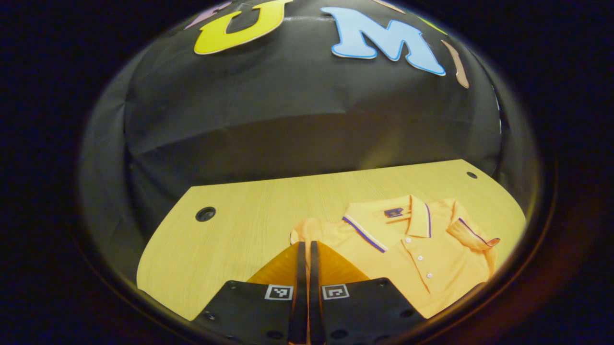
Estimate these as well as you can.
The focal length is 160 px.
Identify whichever of the spot at (419, 152) and the spot at (286, 102) lies farther from the camera.
A: the spot at (286, 102)
B: the spot at (419, 152)
Answer: B
Report the depth value at the spot at (279, 160).
A: 763 mm
B: 113 mm
C: 403 mm
D: 213 mm
Answer: C
Of the spot at (193, 185) and the spot at (374, 110), which has the smaller depth?
A: the spot at (193, 185)
B: the spot at (374, 110)
Answer: B
Determine whether the spot at (195, 175) is positioned farther from the camera than the spot at (429, 242).
A: Yes
B: No
Answer: A
